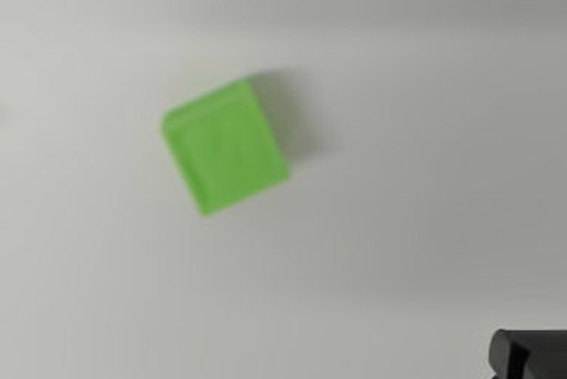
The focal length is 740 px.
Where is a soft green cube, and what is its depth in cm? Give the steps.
Position in the image: (220, 137)
Opposite edges: (180, 167), (268, 126)
Apparent size = √((268 − 180)² + (167 − 126)²) = 97 px
Actual size ≈ 5.2 cm
Distance from the camera = focal length × actual size / apparent size = 740 × 5.2 / 97 = 39.7 cm
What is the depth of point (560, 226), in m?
0.46
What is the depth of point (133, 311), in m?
0.47
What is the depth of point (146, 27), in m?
0.44
